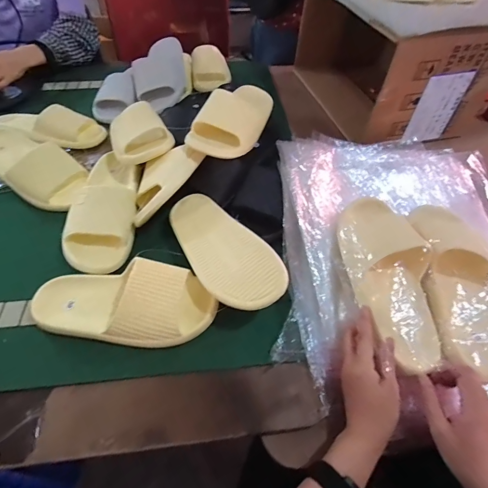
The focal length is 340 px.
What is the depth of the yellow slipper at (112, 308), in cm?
46.1
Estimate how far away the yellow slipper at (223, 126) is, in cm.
62.6
